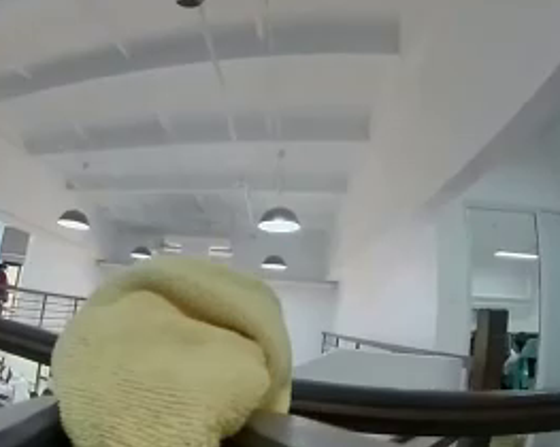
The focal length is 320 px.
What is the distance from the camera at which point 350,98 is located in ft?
12.915

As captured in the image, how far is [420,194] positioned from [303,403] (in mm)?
2782

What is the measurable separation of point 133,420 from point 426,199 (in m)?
3.083

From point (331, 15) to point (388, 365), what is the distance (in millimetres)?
2804

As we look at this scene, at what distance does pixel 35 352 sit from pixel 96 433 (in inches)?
27.57

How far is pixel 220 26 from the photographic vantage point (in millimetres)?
2846

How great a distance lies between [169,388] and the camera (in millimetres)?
77

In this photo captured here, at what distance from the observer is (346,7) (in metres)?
2.756

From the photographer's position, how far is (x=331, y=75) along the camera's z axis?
354.4cm

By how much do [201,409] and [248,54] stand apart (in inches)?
135.19

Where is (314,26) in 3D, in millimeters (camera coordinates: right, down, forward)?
(428, -1815, 2964)

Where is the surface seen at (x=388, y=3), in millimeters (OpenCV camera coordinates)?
(1077, -1865, 2720)

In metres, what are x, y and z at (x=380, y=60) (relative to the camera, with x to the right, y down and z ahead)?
(1.098, -1.614, 3.339)

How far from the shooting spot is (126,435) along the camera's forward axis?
6.9 centimetres

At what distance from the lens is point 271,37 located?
303.7cm

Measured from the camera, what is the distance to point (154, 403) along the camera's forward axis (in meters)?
0.074

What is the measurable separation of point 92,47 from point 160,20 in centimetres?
84.4

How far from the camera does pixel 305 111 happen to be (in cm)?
414.8
